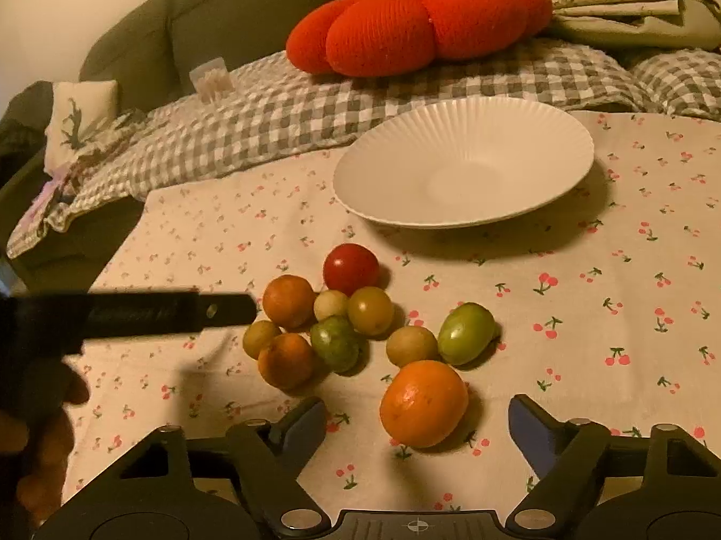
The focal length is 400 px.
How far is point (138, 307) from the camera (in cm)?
13.7
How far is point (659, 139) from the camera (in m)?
0.31
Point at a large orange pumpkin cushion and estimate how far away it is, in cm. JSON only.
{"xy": [467, 15], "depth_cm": 33.9}
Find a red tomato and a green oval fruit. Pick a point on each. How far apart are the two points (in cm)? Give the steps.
Red tomato: pixel (352, 267), depth: about 26.0 cm
Green oval fruit: pixel (467, 332), depth: about 20.9 cm
Gap across the image: about 8.0 cm
Depth gap = 26.0 - 20.9 = 5.1 cm
Total distance = sqrt(gap across the image^2 + depth gap^2) = sqrt(8.0^2 + 5.1^2) = 9.5 cm
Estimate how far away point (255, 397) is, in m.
0.23
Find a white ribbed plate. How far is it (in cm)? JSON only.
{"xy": [464, 161], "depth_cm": 34.8}
